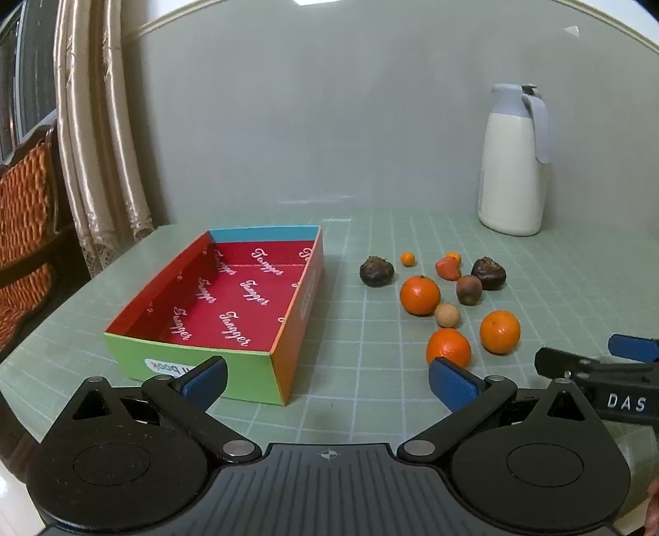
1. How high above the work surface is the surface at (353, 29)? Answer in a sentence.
Relative to the work surface, the height of the surface at (353, 29) is 0.377 m.
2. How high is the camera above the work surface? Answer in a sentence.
The camera is 0.193 m above the work surface.
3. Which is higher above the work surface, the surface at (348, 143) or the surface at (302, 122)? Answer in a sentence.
Of the surface at (348, 143) and the surface at (302, 122), the surface at (302, 122) is higher.
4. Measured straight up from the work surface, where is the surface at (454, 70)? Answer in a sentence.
The surface at (454, 70) is 0.290 m above the work surface.
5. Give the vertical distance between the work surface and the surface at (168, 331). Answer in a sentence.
Measured up from the work surface, the surface at (168, 331) is at 0.000 m.
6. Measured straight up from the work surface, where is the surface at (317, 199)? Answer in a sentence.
The surface at (317, 199) is 0.017 m above the work surface.
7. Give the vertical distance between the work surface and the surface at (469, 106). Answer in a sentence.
The surface at (469, 106) is 0.217 m above the work surface.
